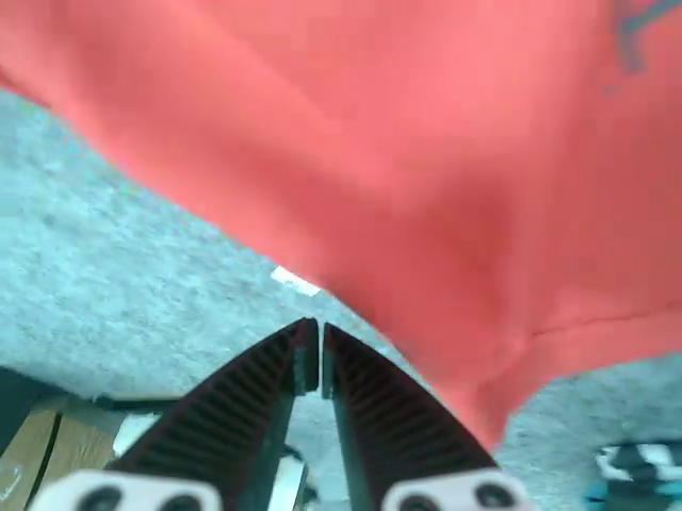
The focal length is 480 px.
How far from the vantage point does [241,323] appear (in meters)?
0.173

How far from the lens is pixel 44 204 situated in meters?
0.143

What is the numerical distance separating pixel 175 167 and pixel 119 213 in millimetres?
30

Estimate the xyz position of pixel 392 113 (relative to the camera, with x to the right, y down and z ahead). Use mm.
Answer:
(9, -30, 100)

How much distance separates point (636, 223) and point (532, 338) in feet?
0.169

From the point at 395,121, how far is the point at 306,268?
0.057m

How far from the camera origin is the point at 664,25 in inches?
3.10

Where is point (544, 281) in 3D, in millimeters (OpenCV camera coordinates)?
(52, 7, 130)

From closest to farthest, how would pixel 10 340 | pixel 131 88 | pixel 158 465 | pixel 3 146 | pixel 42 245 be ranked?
pixel 158 465 < pixel 131 88 < pixel 3 146 < pixel 42 245 < pixel 10 340

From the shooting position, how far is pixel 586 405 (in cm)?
17.2

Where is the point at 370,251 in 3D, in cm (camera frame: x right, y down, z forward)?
(0.5, -0.1, 13.3)

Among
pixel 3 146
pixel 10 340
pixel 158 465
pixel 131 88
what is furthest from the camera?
pixel 10 340

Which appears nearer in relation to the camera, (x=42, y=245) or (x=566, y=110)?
(x=566, y=110)

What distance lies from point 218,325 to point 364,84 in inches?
4.43

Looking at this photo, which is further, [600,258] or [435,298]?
[435,298]

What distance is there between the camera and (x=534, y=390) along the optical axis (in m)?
0.168

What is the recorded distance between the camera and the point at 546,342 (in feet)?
0.489

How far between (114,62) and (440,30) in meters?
0.069

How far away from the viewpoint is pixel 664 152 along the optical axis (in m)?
0.096

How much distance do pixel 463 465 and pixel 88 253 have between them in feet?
0.440

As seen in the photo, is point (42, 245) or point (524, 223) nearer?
point (524, 223)

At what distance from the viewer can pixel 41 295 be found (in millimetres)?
183

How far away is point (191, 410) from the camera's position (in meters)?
0.093
